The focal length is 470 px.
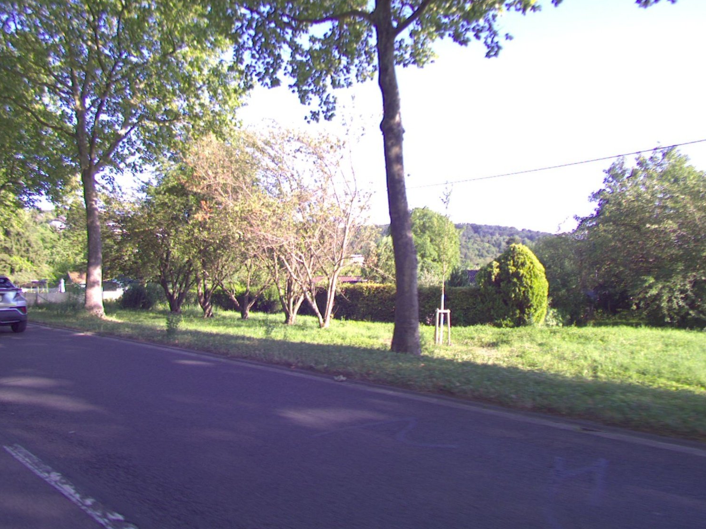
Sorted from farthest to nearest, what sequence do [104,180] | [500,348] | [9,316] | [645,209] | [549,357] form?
[645,209]
[104,180]
[500,348]
[549,357]
[9,316]

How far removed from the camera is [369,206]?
2416cm

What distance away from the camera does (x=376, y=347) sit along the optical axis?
17.1 metres

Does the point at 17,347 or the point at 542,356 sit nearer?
the point at 17,347

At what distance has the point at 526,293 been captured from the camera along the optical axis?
74.8ft

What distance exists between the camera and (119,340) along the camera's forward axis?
10.2 metres

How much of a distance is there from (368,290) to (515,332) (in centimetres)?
1080

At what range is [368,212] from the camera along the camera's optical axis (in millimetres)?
25849

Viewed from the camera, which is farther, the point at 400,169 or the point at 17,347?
the point at 17,347

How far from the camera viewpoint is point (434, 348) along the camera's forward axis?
16.9 meters

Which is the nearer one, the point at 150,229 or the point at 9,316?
the point at 9,316

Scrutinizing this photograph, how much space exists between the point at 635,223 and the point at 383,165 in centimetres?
2476

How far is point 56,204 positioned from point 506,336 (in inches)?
1094

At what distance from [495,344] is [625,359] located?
195 inches

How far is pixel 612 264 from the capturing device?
95.5 feet

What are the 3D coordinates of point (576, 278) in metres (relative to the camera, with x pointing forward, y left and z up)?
(26.43, -12.08, -0.76)

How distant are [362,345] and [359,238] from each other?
8.28 meters

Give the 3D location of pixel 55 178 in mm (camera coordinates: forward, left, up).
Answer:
(24160, 15791, 4439)

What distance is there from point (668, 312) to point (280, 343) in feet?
78.7

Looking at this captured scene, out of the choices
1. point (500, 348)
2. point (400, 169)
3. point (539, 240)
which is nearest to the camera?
point (400, 169)

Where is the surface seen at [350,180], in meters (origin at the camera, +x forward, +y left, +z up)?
(22.89, 0.17, 3.98)

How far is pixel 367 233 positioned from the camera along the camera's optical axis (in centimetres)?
2529

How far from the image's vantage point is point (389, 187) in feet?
27.7
